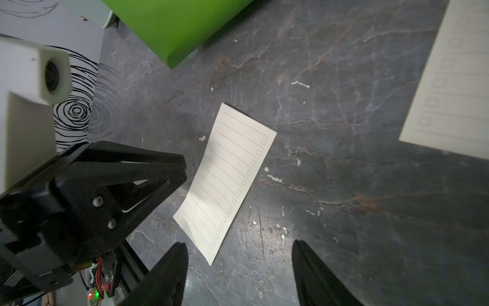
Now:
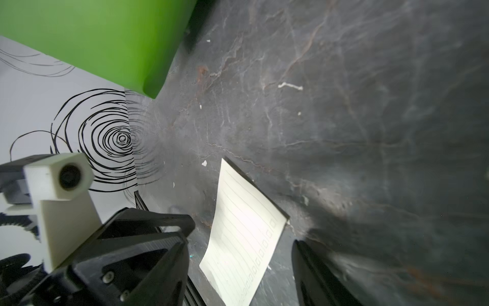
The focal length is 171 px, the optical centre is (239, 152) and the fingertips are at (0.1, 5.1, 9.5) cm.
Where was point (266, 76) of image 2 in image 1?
[283, 75]
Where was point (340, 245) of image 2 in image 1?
[318, 190]
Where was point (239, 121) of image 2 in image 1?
[251, 104]
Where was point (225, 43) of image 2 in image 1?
[252, 46]
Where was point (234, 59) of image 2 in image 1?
[258, 58]
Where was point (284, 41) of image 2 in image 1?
[302, 56]
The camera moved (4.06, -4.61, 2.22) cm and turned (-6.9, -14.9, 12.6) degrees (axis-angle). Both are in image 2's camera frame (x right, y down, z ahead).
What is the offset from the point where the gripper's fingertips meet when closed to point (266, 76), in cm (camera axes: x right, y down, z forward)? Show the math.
In image 1: (283, 75)
Lens distortion: small
With the camera's turn undone = (283, 75) rotated by (6.9, 14.9, -12.6) degrees = (315, 25)
Disparity in y = 25 - 76 = -51 px
Pixels from centre = 25 - 152 = -127 px
Depth = (focal length * move down - pixels from centre * move ahead) / disparity = (171 * (-4.61) - (-127) * 2.22) / (-51) = (-788.31 - (-281.94)) / (-51) = -506.37 / (-51) = 9.9 cm
Right of the camera: about 1.6 cm
Down from the camera: about -4.1 cm
From the fingertips = (right, down, depth) - fingertips = (1.6, -4.1, 9.9) - (0.1, 5.1, 9.5) = (1.5, -9.2, 0.4) cm
Between the fingers? no
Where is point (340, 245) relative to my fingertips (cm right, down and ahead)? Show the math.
In image 1: (318, 190)
Lens distortion: small
With the camera's turn undone = (318, 190) rotated by (6.9, 14.9, -12.6) degrees = (384, 147)
Disparity in y = 147 - 245 = -98 px
Pixels from centre = 147 - 152 = -5 px
Depth = (focal length * move down - pixels from centre * move ahead) / disparity = (171 * (-4.61) - (-5) * 2.22) / (-98) = (-788.31 - (-11.1)) / (-98) = -777.21 / (-98) = 7.9 cm
Right of the camera: about 4.7 cm
Down from the camera: about 4.0 cm
From the fingertips = (right, down, depth) - fingertips = (4.7, 4.0, 7.9) - (0.1, 5.1, 9.5) = (4.6, -1.1, -1.6) cm
Between the fingers? maybe
